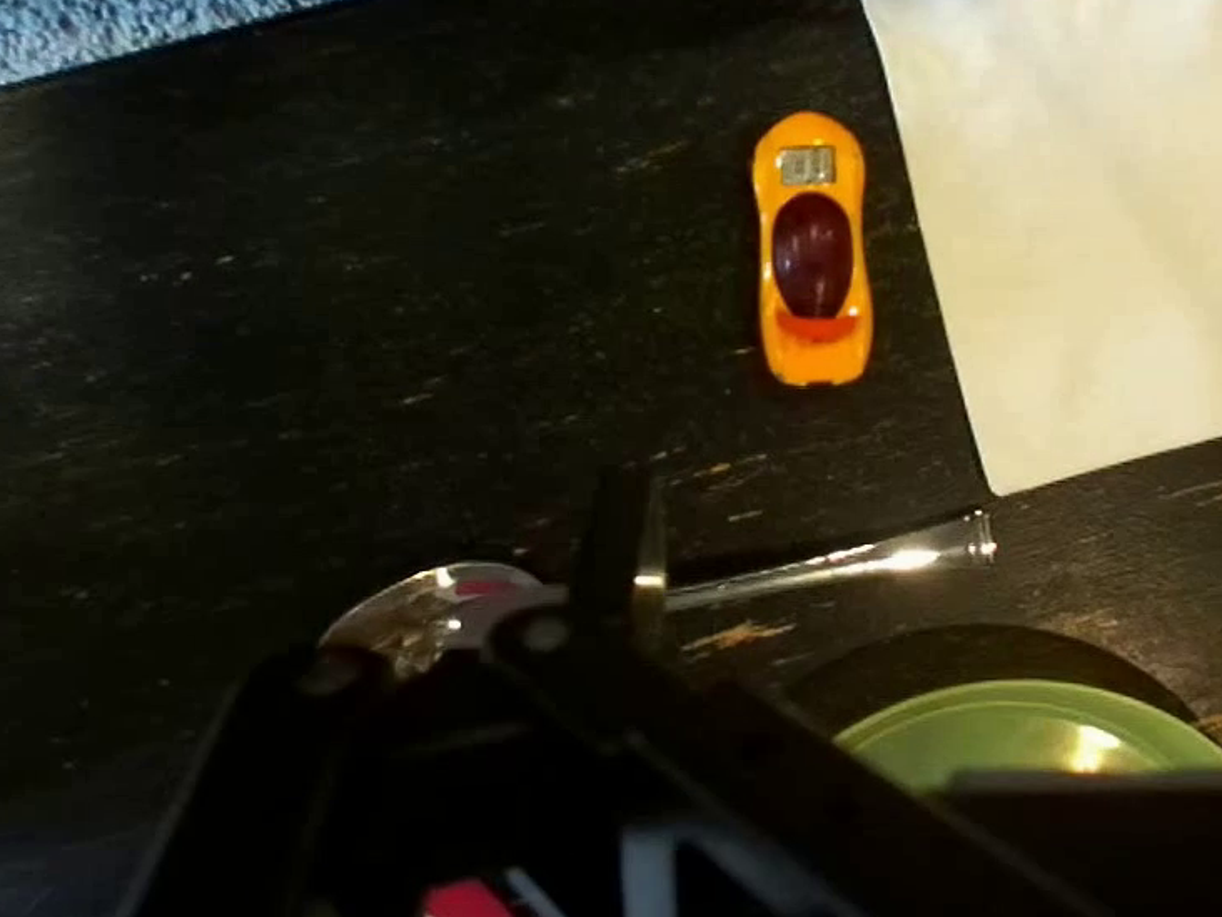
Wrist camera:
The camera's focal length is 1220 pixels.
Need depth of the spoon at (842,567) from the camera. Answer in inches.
approx. 14.1 inches
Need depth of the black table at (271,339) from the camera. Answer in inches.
approx. 13.6 inches
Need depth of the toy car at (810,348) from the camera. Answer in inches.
approx. 13.1 inches
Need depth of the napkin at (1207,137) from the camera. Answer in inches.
approx. 13.5 inches
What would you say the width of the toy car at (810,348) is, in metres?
approx. 0.029 metres
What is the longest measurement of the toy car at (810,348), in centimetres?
approx. 7.4 centimetres
